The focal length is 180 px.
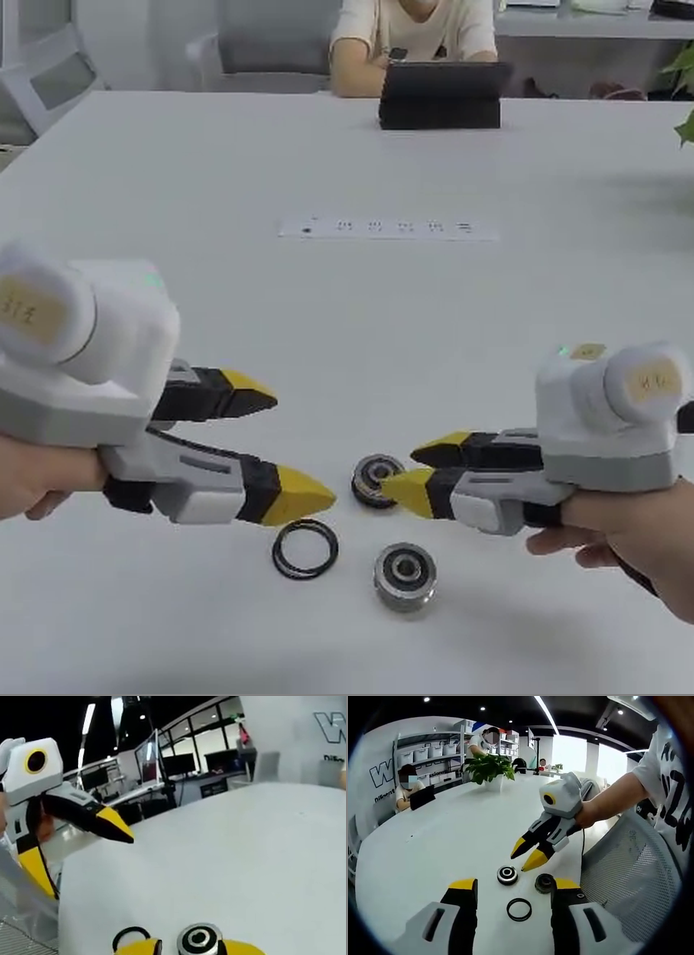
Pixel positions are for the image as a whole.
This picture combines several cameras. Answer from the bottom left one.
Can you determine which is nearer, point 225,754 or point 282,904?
point 282,904

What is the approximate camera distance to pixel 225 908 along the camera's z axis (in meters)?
0.182

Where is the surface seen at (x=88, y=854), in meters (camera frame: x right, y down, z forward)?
(-0.248, 0.078, 0.479)

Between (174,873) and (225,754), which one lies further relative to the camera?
(225,754)

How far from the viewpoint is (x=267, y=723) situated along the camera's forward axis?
1965 mm

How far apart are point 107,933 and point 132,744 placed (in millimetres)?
5338

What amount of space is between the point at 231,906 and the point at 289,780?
250.0 centimetres

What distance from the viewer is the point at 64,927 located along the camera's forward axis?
0.202m

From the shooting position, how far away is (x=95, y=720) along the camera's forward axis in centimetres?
288.9

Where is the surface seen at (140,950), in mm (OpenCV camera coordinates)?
(-19, 66, 78)

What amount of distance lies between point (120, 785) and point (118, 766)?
605 mm

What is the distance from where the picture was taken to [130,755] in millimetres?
4809

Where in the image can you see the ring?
[130,935]

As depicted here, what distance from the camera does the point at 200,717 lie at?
3.469 metres

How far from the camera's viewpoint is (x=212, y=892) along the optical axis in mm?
216

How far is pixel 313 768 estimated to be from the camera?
5.638 feet

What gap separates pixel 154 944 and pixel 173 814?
0.584 metres

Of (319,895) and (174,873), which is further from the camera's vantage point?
(174,873)
